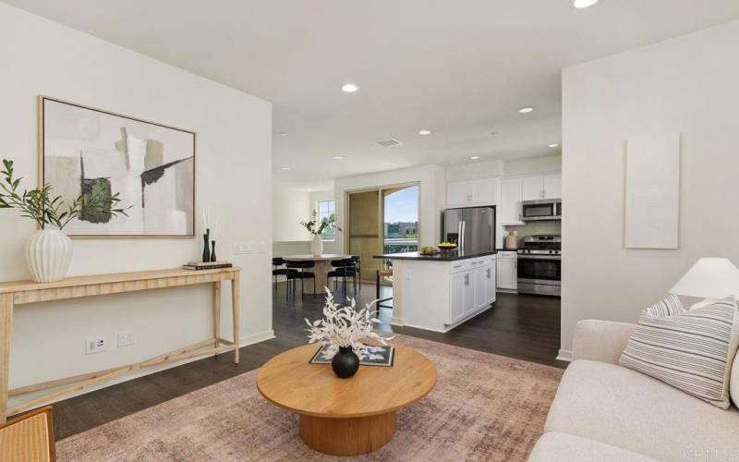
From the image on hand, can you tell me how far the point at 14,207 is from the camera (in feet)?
7.45

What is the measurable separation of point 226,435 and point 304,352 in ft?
2.06

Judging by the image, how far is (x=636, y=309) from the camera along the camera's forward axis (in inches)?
114

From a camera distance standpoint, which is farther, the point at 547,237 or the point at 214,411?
the point at 547,237

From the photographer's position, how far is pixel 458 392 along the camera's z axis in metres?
2.56

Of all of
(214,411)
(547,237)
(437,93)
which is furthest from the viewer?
(547,237)

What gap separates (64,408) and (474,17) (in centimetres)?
391

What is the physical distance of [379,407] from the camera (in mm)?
1612

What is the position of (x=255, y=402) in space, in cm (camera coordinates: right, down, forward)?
(-79, 119, 241)

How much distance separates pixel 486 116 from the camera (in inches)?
180

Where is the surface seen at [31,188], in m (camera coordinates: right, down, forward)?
(-2.34, -0.30, 2.41)

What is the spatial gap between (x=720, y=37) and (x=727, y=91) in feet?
1.34

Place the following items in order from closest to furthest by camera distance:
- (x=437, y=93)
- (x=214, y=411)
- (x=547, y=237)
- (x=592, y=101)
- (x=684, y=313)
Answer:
(x=684, y=313), (x=214, y=411), (x=592, y=101), (x=437, y=93), (x=547, y=237)

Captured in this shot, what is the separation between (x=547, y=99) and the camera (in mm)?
3977

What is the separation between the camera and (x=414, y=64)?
10.3ft

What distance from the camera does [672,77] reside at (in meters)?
2.76

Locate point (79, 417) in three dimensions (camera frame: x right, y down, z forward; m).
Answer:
(-1.87, 1.20, 2.25)

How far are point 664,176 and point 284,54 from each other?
326 centimetres

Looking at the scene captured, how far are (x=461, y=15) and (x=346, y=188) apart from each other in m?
6.70

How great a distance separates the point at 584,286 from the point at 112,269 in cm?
400

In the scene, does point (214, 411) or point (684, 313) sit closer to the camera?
point (684, 313)

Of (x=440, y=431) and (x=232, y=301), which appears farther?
(x=232, y=301)

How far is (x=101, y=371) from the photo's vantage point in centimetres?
265
